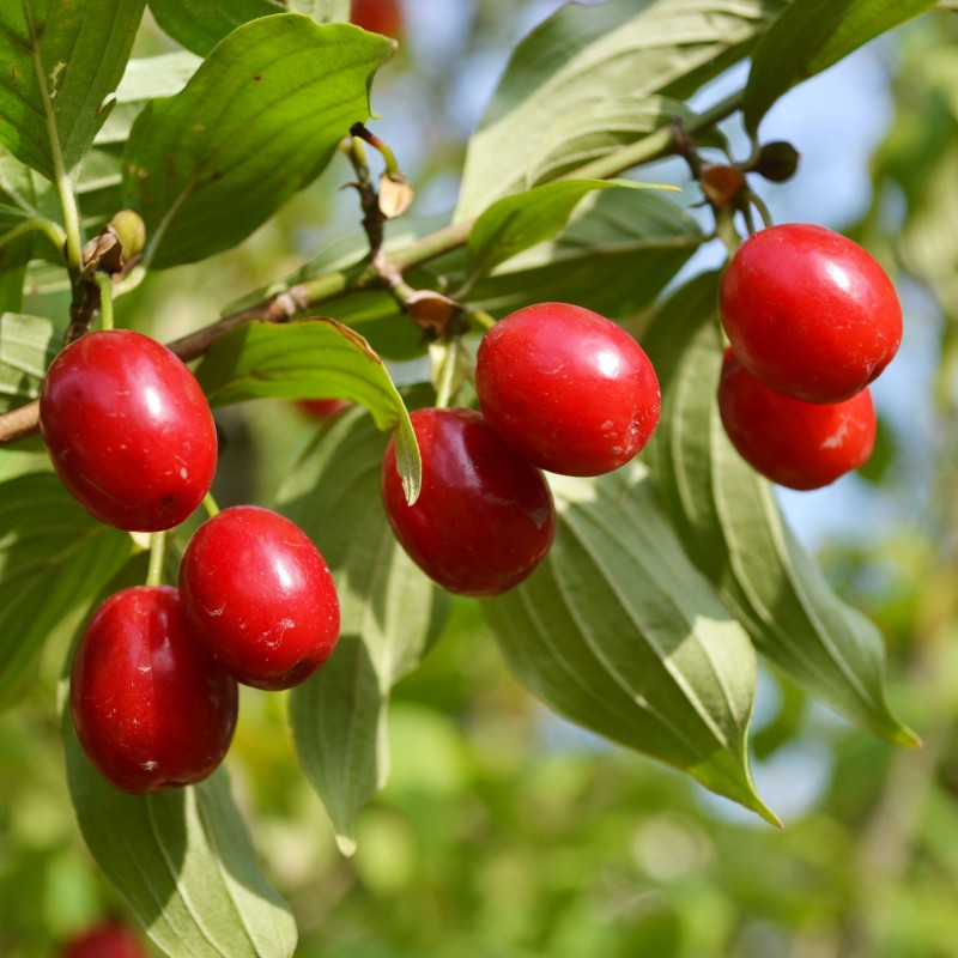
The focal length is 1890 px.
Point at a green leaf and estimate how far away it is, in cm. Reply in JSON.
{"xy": [755, 528], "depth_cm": 19.4}
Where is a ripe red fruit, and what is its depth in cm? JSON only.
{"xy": [150, 693], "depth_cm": 15.6}
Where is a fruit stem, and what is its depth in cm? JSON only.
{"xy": [156, 558], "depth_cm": 17.2}
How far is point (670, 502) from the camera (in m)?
0.198
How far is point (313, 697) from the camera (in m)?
0.187
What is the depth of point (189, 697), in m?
0.157
